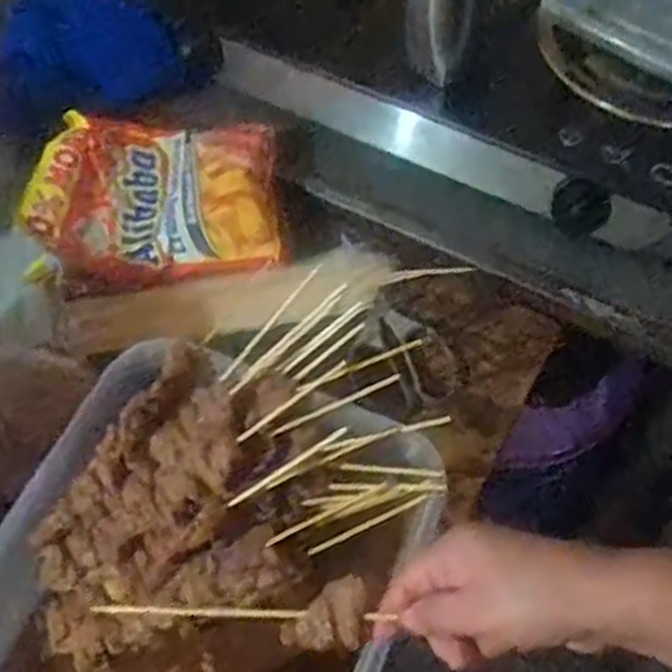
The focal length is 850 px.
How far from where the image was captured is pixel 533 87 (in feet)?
2.403

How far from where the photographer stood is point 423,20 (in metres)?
0.732

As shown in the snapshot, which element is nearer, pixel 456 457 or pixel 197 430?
pixel 197 430

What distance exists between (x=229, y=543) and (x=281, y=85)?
48.3 cm

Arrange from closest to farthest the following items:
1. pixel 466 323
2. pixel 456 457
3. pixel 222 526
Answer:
1. pixel 222 526
2. pixel 456 457
3. pixel 466 323

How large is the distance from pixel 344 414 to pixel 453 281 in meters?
0.224

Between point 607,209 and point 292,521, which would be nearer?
point 292,521

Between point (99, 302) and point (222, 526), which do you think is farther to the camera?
point (99, 302)

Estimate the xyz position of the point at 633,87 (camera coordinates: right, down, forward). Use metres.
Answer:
(0.277, -0.231, 0.766)

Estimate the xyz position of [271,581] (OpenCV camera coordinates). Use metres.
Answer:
(-0.041, 0.160, 0.570)

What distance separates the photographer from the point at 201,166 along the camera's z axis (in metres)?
0.755

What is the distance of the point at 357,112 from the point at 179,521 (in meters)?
0.444

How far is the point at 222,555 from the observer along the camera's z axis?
1.858 feet

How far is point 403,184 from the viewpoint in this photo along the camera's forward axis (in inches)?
32.45

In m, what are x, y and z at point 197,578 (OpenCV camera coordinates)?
(-0.088, 0.155, 0.565)

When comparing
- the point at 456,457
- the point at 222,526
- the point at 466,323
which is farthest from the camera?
the point at 466,323

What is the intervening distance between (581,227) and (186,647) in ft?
1.577

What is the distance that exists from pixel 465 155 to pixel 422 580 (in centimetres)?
45.0

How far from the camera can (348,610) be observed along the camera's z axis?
0.463 metres

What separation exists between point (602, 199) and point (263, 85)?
0.358m

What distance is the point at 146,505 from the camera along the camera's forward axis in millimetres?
564

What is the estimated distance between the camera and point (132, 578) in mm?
566

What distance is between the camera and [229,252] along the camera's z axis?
0.742m
